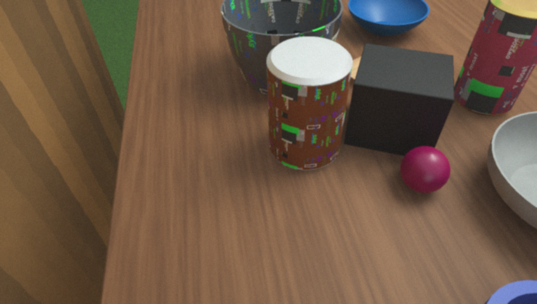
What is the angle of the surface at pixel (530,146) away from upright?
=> approx. 52°
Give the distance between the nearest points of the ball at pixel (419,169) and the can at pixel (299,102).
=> approx. 61 millimeters
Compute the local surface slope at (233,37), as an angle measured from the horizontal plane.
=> approx. 85°
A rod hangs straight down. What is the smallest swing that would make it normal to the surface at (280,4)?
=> approx. 81°
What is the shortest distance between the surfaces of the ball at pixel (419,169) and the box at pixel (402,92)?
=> approx. 12 millimeters
